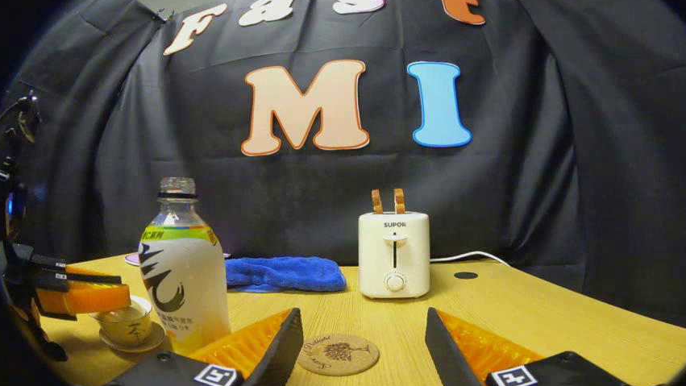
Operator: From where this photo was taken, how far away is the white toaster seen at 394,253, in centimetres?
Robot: That's 49.2 cm.
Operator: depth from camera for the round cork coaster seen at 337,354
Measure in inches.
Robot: Around 11.2 in.
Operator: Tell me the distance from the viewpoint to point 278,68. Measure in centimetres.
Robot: Close to 91.2 cm.
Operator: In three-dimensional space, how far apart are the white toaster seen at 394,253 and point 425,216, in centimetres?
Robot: 10.6 cm or so.
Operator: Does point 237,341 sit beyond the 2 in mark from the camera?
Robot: Yes.
